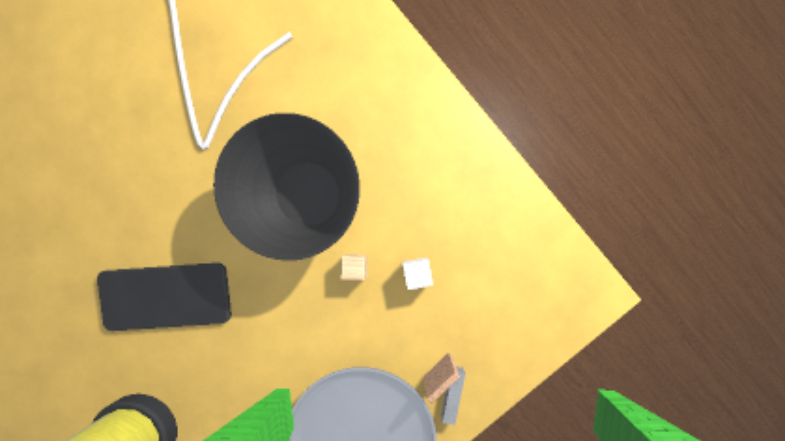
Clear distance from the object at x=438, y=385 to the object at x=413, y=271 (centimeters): 9 cm
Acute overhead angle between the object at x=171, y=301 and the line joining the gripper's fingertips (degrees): 3°
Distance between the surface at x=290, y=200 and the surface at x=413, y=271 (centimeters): 16 cm
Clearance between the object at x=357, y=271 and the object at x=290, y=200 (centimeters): 3 cm
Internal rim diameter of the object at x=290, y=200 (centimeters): 13 cm
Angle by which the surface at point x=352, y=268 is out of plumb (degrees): 90°
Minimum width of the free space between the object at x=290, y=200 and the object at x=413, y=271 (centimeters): 7 cm
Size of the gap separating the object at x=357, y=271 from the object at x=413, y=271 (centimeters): 4 cm
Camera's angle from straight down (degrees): 3°
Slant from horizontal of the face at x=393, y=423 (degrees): 0°
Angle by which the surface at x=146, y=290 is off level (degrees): 0°
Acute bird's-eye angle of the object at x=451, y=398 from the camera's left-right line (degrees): 80°
